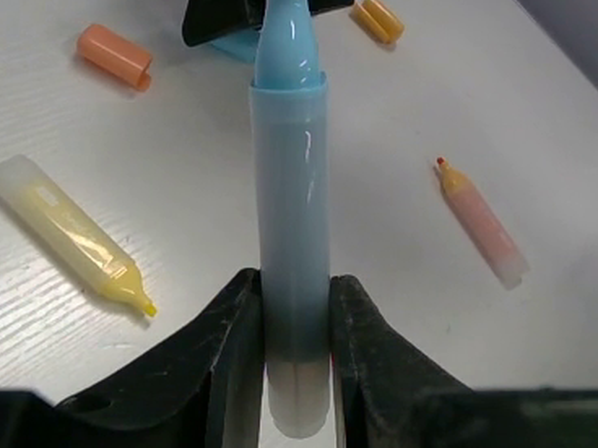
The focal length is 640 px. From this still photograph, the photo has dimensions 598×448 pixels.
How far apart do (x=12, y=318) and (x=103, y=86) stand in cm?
15.0

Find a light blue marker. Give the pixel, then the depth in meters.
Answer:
(290, 190), 0.117 meters

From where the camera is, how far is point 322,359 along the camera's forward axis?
0.301 ft

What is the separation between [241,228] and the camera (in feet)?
1.194

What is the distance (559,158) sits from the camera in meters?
0.558

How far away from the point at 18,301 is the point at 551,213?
40.0 cm

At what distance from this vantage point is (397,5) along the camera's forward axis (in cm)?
56.3

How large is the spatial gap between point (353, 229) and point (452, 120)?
167mm

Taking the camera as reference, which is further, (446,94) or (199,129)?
(446,94)

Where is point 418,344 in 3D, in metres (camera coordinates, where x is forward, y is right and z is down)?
(0.379, 0.072, 0.072)

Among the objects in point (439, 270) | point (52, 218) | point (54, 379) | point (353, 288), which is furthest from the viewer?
point (439, 270)

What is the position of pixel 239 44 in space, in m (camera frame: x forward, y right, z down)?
(0.426, -0.039, -0.120)

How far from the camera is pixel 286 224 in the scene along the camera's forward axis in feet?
0.393

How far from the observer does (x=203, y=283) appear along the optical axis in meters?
0.336

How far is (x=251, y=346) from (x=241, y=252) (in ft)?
0.849

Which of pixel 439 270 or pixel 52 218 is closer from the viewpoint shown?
pixel 52 218

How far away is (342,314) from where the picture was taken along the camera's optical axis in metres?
0.115

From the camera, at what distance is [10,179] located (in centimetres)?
30.6
